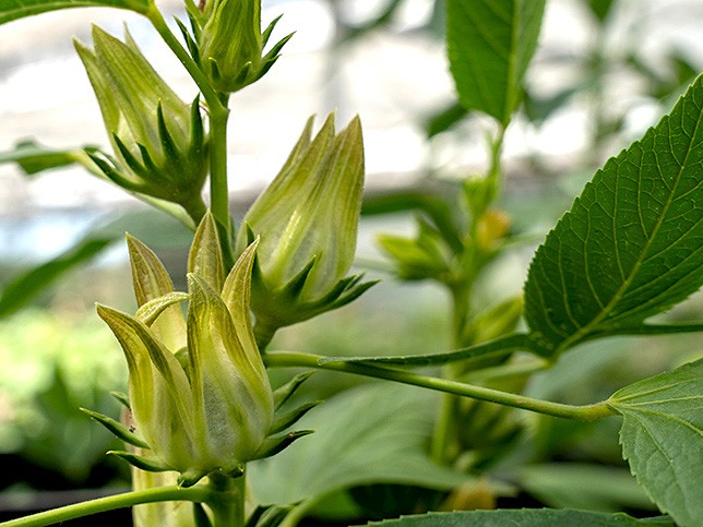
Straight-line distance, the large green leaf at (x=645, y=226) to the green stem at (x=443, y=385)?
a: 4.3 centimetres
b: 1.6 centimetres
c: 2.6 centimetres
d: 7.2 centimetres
a
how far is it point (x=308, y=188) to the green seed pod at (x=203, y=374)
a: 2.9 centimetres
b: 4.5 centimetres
b
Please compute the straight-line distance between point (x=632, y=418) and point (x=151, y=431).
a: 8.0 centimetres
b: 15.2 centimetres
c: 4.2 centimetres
a
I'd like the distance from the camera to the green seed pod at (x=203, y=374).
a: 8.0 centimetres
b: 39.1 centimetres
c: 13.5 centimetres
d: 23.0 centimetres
d
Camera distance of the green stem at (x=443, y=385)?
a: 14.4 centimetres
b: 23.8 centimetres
b
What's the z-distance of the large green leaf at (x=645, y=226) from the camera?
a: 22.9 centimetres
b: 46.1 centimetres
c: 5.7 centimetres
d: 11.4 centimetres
a
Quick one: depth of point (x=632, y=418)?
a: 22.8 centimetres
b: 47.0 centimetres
a
